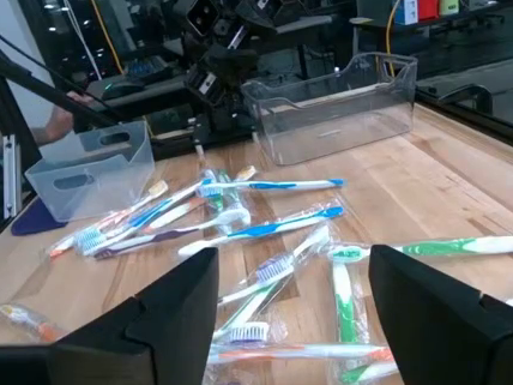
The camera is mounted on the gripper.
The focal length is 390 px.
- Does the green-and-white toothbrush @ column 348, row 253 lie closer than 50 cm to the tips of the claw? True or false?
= True
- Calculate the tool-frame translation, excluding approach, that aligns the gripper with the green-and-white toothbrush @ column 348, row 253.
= 6.6 cm to the right; 12.1 cm down
